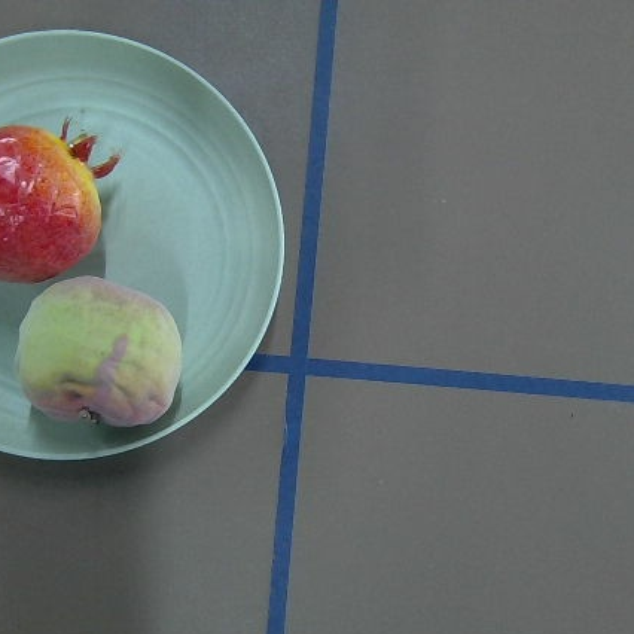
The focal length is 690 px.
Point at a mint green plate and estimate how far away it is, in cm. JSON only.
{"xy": [191, 237], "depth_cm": 38.7}
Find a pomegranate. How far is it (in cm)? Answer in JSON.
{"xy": [17, 204], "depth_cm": 31.6}
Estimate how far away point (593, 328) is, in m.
0.406
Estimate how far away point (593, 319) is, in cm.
40.6
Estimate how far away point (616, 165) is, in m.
0.413
